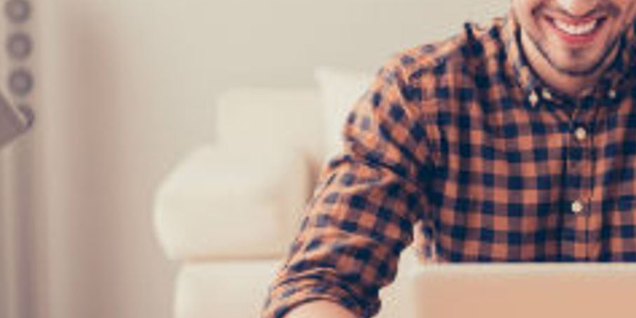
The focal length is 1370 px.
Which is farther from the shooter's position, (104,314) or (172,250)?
(104,314)

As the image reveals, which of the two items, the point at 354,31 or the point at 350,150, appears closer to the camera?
the point at 350,150

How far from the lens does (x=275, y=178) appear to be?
2928 millimetres

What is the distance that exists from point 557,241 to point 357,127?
29cm

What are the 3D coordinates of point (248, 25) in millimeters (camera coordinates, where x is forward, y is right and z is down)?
(3470, -174, -336)

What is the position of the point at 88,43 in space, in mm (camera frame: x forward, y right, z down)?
(3519, -577, -294)

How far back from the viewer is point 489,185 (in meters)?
1.64

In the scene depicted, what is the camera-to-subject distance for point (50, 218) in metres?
3.60

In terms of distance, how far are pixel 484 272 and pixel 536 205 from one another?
0.73 m

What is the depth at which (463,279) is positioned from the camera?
0.92m

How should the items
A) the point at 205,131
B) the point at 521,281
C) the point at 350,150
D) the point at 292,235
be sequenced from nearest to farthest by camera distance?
the point at 521,281 < the point at 350,150 < the point at 292,235 < the point at 205,131

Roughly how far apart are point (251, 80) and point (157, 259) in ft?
1.72

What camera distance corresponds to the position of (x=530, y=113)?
5.37ft

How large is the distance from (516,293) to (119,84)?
270 cm

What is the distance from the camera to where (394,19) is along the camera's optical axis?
3433mm

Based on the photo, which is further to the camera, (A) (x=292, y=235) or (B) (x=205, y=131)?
(B) (x=205, y=131)

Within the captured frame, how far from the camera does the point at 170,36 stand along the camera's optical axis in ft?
11.5

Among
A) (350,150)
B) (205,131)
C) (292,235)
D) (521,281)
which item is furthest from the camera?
(205,131)

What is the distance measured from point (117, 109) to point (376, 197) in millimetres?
2074

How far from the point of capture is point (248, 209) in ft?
9.44

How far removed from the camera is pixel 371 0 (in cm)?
343

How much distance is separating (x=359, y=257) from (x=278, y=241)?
141 cm

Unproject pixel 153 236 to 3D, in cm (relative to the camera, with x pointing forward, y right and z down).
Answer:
(357, -42, 20)
